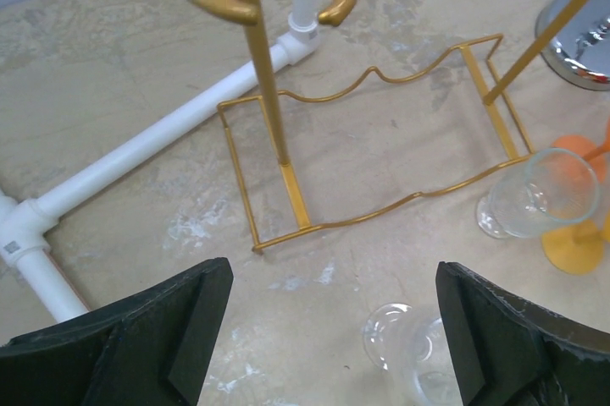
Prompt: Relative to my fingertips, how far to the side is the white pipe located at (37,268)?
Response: left by 28.1 centimetres

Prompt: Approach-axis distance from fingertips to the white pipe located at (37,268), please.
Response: around 9.8 centimetres

